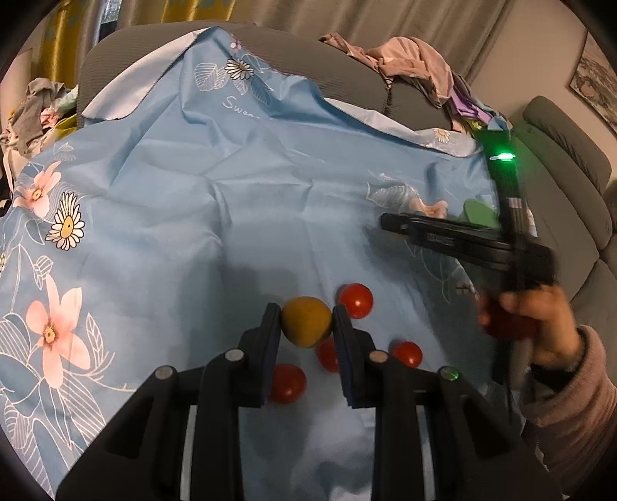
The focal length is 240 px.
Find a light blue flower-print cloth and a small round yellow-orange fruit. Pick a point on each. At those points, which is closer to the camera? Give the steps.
Light blue flower-print cloth: pixel (231, 193), depth ~ 22.5 cm
Small round yellow-orange fruit: pixel (305, 322), depth ~ 10.6 cm
Comparison: 10.6 < 22.5
Answer: small round yellow-orange fruit
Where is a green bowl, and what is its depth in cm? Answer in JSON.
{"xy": [480, 214], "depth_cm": 33.6}
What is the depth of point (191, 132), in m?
0.300
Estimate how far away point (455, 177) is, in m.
0.585
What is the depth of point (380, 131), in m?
0.534
